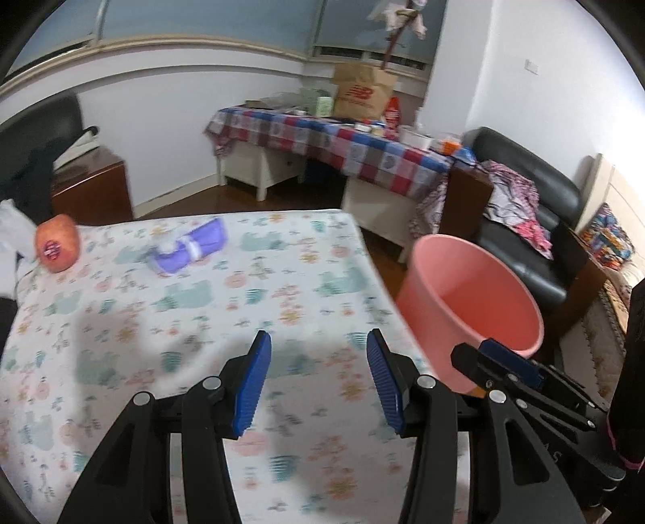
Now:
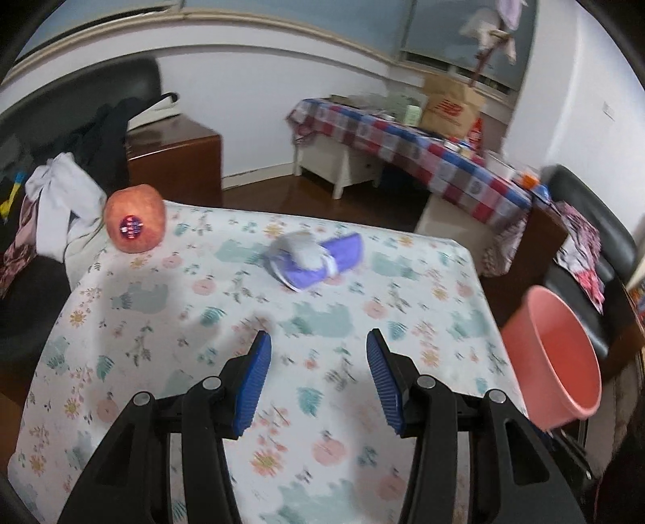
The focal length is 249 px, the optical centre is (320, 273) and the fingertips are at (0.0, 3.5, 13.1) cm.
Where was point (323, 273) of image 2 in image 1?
[188, 257]
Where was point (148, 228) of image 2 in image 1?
[64, 248]
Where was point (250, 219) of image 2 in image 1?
[140, 227]
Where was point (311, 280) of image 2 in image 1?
[179, 264]
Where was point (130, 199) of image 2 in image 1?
[49, 227]
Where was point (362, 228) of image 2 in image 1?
[234, 214]
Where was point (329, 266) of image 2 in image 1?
[193, 250]
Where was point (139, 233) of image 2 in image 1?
[58, 254]
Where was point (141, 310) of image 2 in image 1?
[63, 312]
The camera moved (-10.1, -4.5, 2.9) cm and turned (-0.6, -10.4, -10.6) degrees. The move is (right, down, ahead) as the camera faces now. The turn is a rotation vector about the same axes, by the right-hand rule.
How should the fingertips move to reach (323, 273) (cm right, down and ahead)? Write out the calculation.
Match in image 1: (188, 257)
Lens distortion: too large to triangulate
Depth ≈ 24.9 cm
Right of the camera = (x - centre x) * depth / focal length = (323 - 320) * 24.9 / 249 = 0.3 cm
Down from the camera = (y - centre y) * depth / focal length = (273 - 273) * 24.9 / 249 = 0.0 cm
From the fingertips = (right, down, depth) - fingertips = (0.3, 0.0, 24.9) - (0.0, 3.5, 13.1) = (0.3, -3.5, 11.8) cm
Between the fingers? no
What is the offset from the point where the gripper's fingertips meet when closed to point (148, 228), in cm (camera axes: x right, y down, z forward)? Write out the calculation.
Match in image 1: (64, 248)
Lens distortion: too large to triangulate
Depth ≈ 21.7 cm
Right of the camera ≈ -18.4 cm
Down from the camera ≈ -4.8 cm
From the fingertips = (right, down, depth) - fingertips = (-18.4, -4.8, 21.7) - (0.0, 3.5, 13.1) = (-18.4, -8.3, 8.6) cm
Between the fingers? no
